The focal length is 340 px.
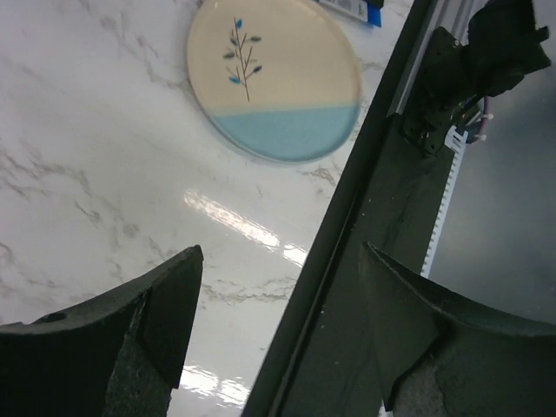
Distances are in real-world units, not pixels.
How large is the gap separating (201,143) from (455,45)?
0.42 metres

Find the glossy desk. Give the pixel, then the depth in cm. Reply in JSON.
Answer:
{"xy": [104, 173], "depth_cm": 29.6}

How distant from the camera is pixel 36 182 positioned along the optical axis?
0.898ft

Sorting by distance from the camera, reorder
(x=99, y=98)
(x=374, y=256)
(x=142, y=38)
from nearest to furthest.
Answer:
(x=374, y=256), (x=99, y=98), (x=142, y=38)

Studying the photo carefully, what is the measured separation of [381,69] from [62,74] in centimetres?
36.5

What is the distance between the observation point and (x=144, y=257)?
301 mm

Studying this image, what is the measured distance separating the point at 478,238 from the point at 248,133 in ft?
1.18

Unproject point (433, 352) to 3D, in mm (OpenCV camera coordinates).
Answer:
(34, 32, 75)

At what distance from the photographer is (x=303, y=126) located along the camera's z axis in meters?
0.38

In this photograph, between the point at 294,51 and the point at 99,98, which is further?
the point at 294,51

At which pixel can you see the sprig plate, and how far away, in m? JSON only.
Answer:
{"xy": [274, 78], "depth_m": 0.369}

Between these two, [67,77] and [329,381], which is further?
[329,381]

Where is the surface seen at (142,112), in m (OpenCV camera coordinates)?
(-0.130, -0.091, 0.315)

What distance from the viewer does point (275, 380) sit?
0.34 metres

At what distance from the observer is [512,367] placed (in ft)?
0.17

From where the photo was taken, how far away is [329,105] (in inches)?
15.55

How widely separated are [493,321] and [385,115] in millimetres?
417

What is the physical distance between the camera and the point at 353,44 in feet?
1.43

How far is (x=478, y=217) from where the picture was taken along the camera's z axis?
1.591ft
